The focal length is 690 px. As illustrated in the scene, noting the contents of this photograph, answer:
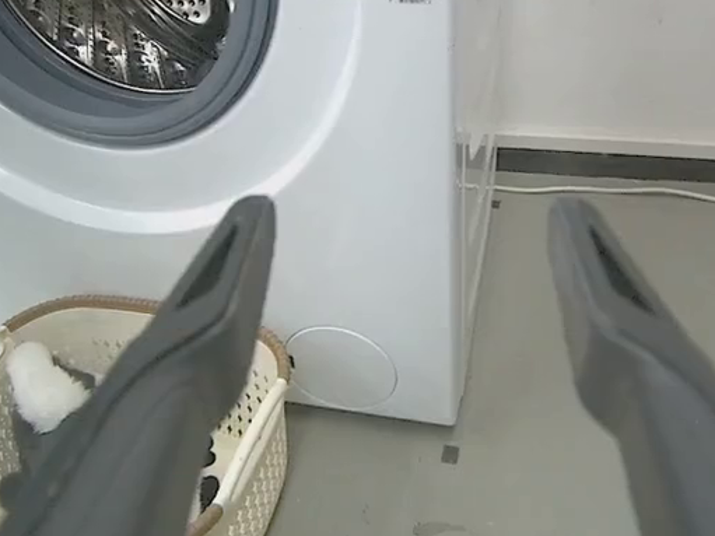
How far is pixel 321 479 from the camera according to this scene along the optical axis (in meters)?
0.695

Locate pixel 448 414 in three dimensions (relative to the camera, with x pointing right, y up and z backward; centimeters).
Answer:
(8.8, -13.9, -68.0)

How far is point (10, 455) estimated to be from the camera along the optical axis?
0.689m

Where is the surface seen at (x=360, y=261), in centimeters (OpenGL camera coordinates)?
(0.3, 0.7, -58.2)

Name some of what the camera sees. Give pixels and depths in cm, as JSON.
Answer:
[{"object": "white washing machine", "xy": [396, 140], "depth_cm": 50.0}]

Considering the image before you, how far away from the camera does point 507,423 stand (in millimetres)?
726

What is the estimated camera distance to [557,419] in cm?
72.2

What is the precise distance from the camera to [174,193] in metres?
0.610

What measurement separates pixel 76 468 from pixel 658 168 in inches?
42.42

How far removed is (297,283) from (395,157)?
165mm

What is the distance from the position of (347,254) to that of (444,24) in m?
0.218

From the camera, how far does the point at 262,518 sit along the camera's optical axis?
610 millimetres

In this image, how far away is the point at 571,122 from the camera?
3.311ft

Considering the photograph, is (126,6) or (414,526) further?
(126,6)

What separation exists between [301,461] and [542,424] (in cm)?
24.5

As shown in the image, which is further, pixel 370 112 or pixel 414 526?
pixel 414 526

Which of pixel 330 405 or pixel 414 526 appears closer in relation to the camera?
pixel 414 526

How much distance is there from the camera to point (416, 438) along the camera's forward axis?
0.720 m
